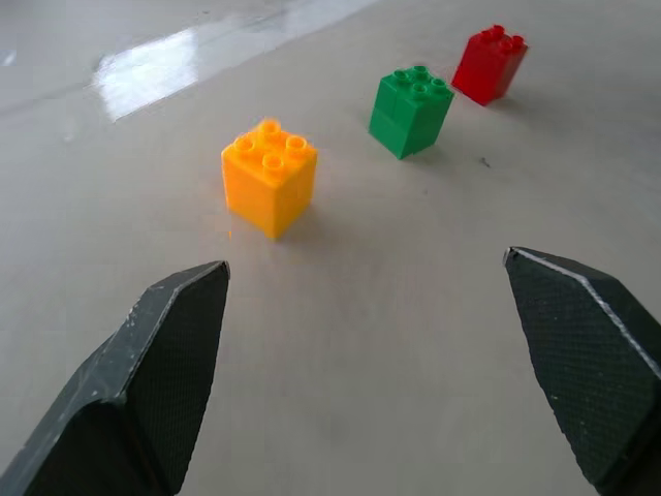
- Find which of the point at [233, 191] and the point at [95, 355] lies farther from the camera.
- The point at [233, 191].
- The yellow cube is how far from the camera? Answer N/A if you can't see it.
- 0.176 metres.
